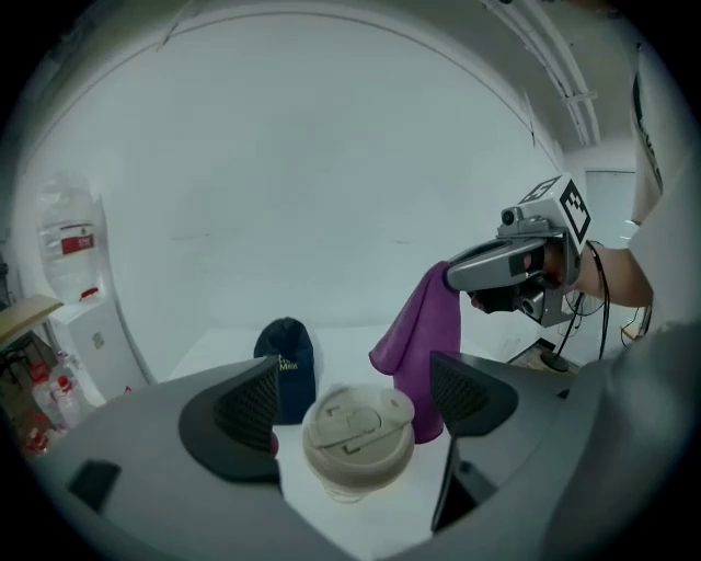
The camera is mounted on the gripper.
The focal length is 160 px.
> quick q: the surface at (259,289) under 40 centimetres from the cam?
No.
> quick q: the surface at (393,129) under 30 centimetres from the cam?
No.
> quick q: the surface at (305,229) under 90 centimetres from the cam?
Yes.
> quick q: the surface at (395,141) under 80 centimetres from the cam?
Yes.
> quick q: the surface at (206,215) under 20 centimetres from the cam?
No.
> quick q: the surface at (444,311) under 22 centimetres from the cam?
Yes.
> Range to the surface at (272,301) (centimetres)? Roughly is fine.
About 53 centimetres.
> Length of the straight line joining the surface at (206,215) and the surface at (444,311) (centimetres)? Roughly is fine.
About 66 centimetres.
